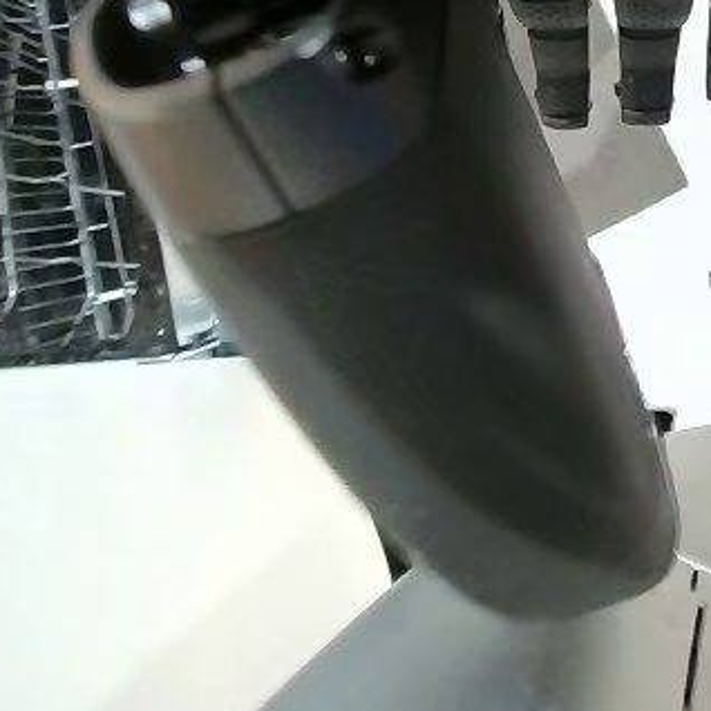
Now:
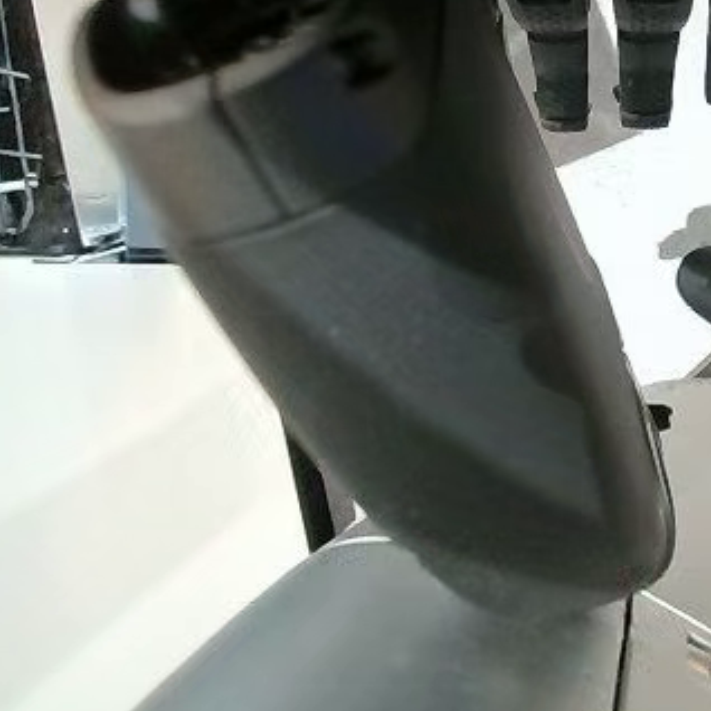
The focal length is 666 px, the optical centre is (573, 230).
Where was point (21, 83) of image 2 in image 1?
[117, 200]
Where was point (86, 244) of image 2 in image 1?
[182, 343]
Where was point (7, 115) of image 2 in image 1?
[106, 230]
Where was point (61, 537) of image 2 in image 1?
[171, 628]
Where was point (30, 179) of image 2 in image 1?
[128, 288]
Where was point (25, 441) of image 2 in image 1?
[135, 535]
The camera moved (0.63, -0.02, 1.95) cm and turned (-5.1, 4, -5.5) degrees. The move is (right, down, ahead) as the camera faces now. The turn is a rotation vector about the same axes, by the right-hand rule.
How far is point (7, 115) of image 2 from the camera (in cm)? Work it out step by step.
In image 1: (106, 230)
Lens distortion: small
Corrected for the turn = (106, 230) rotated by (5.1, -4, 5.5) degrees = (34, 119)
Parallax in x = 34 − 7 = 27 px
Pixels from centre = 34 − 573 = -539 px
Depth = (focal length × move right − pixels from centre × move ahead) ÷ parallax = (666 × 0.63 − (-539) × 1.95) ÷ 27 = (419.58 − (-1051.05)) ÷ 27 = 1470.63 ÷ 27 = 54.5 cm
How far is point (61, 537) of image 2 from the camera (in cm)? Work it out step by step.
In image 1: (171, 628)
Lens distortion: small
Corrected for the turn = (171, 628) rotated by (5.1, -4, 5.5) degrees = (91, 526)
Parallax in x = 91 − 61 = 30 px
Pixels from centre = 91 − 573 = -482 px
Depth = (focal length × move right − pixels from centre × move ahead) ÷ parallax = (666 × 0.63 − (-482) × 1.95) ÷ 30 = (419.58 − (-939.9)) ÷ 30 = 1359.48 ÷ 30 = 45.3 cm
